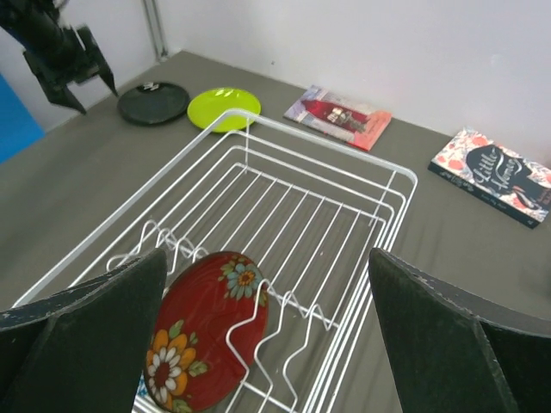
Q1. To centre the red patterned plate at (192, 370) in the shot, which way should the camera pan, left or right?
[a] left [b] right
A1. a

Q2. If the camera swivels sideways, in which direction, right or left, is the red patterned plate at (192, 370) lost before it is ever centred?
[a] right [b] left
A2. a

